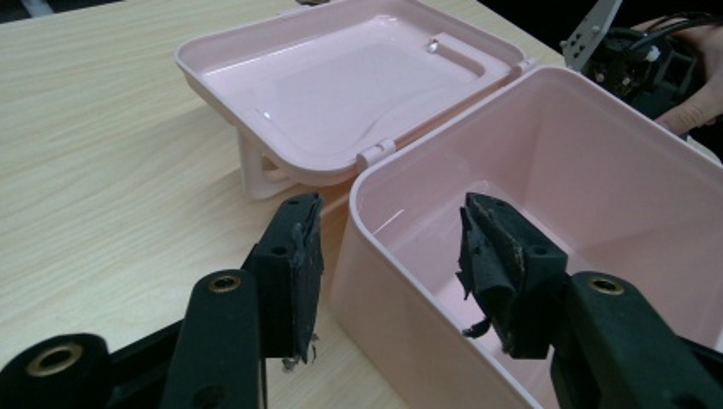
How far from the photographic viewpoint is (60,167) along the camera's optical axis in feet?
0.946

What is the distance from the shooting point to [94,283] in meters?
0.244

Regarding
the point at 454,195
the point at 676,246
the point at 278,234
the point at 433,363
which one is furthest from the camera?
the point at 454,195

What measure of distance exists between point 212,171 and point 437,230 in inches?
7.76

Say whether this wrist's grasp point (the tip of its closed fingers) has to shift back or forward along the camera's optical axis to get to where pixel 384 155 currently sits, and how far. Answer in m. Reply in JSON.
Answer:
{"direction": "forward", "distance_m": 0.068}

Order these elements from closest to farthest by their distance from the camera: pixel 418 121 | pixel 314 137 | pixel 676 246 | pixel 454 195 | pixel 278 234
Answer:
pixel 278 234 → pixel 418 121 → pixel 314 137 → pixel 676 246 → pixel 454 195

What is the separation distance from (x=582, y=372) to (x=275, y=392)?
0.204m

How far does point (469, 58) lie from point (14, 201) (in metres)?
0.356

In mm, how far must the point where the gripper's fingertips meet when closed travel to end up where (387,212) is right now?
131

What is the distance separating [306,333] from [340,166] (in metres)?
0.106

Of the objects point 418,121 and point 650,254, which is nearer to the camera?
point 418,121

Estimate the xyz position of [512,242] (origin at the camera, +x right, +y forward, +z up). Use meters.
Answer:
(0.034, 0.082, -0.009)

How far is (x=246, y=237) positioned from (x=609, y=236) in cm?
28.9

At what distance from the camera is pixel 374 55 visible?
300 mm

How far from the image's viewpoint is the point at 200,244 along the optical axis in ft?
0.898

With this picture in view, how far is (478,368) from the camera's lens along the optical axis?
0.143 m

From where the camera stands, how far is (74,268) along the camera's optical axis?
248mm

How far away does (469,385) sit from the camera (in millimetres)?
156

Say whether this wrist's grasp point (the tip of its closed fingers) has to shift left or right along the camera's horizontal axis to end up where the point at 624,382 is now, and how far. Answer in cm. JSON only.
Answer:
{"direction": "right", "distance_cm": 2.7}

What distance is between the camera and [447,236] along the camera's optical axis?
315 mm

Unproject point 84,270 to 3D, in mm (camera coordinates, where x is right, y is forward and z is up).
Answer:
(-187, 248, -44)

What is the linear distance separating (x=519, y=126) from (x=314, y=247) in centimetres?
25.0

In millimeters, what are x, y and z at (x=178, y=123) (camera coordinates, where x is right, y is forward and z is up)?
(-167, 335, 74)

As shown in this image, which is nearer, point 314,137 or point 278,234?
point 278,234

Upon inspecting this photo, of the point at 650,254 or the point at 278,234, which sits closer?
the point at 278,234

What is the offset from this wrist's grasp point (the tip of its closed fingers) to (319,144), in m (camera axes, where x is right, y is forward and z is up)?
(-0.035, 0.110, 0.044)

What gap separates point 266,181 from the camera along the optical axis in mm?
274
